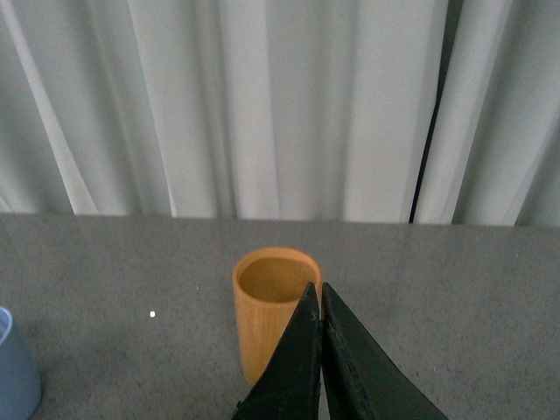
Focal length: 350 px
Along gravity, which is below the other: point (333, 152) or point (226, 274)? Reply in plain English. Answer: Of point (333, 152) and point (226, 274), point (226, 274) is lower.
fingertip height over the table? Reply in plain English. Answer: The fingertips are 27.1 cm off the table.
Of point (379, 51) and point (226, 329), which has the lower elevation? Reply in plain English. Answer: Of point (379, 51) and point (226, 329), point (226, 329) is lower.
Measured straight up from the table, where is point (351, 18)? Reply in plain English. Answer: Relative to the table, the height of point (351, 18) is 32.7 cm.
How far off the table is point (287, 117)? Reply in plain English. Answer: Point (287, 117) is 19.3 cm above the table.
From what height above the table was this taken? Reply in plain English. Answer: The lens's height over the table is 34.2 cm.
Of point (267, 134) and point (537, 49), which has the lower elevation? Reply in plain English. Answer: Of point (267, 134) and point (537, 49), point (267, 134) is lower.
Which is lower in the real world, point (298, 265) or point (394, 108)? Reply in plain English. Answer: The one that's lower is point (298, 265).
